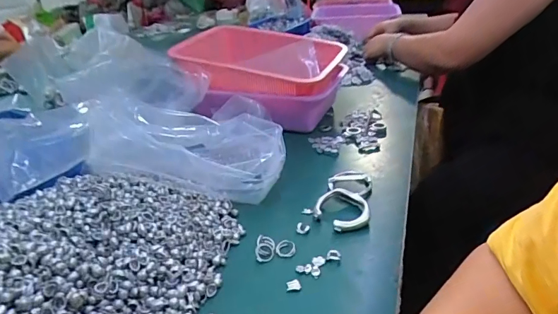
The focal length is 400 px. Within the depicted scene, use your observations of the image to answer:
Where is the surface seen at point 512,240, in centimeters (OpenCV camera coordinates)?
(17.2, 6.1, 29.8)

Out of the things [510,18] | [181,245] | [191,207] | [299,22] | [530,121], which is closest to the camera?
[181,245]

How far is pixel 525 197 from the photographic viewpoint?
892mm

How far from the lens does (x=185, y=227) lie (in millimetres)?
460

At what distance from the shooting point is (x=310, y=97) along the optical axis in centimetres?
65.3

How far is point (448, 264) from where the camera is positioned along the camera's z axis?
92.7cm

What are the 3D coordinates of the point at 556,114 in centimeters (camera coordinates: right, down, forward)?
(56.7, -8.7, 82.6)

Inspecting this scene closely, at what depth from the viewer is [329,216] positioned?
1.669 feet

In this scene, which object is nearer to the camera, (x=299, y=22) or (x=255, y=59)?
(x=255, y=59)

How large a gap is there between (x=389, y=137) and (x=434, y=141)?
0.330m

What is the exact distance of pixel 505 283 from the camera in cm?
29.3

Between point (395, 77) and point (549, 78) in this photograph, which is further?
point (395, 77)

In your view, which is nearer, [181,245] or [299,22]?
[181,245]

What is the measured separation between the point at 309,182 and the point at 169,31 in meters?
1.040

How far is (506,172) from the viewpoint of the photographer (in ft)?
2.862

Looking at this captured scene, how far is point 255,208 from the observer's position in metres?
0.535

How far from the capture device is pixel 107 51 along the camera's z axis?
3.744 feet

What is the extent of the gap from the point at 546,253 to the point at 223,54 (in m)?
0.610

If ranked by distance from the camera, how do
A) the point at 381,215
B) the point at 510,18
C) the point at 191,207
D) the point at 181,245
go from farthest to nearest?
the point at 510,18
the point at 381,215
the point at 191,207
the point at 181,245

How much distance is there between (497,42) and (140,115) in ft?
2.190

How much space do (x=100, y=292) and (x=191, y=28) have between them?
3.863ft

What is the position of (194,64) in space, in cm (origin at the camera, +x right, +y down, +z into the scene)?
(-14.3, -15.6, 68.5)

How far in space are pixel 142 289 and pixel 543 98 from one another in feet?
2.683
